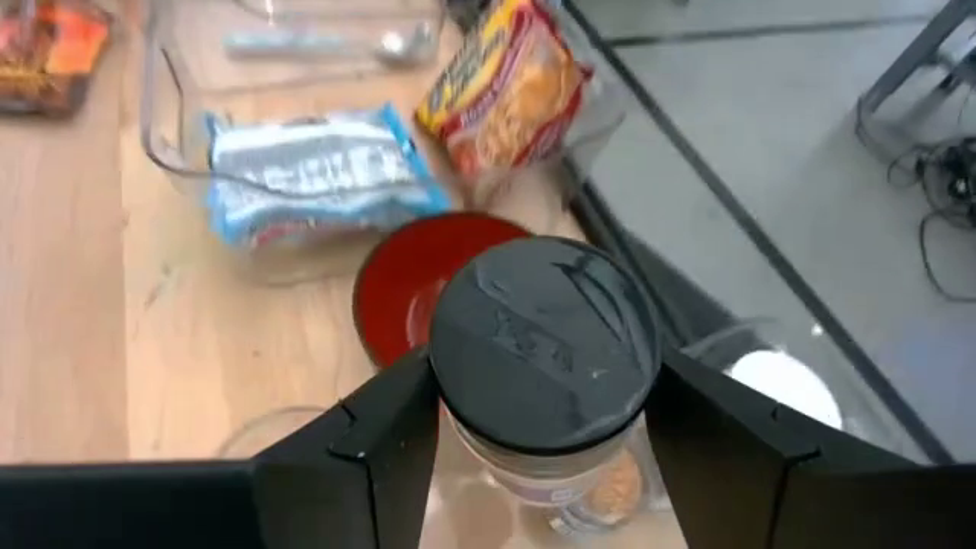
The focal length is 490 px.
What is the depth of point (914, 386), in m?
1.352
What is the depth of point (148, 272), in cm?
30.2
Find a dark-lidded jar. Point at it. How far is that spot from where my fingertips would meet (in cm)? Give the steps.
Where the fingertips would meet: at (538, 360), depth: about 10.9 cm
Dark-lidded jar: at (543, 328), depth: about 9.1 cm
Forward = object depth - fingertip depth = 9.1 - 10.9 = -1.8 cm
Right of the fingertips: about -0.1 cm
Down from the fingertips: about -0.9 cm
Distance = sqrt(forward^2 + right^2 + down^2) = sqrt((-1.8)^2 + (-0.1)^2 + (-0.9)^2) = 2.0 cm
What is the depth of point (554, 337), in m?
0.090
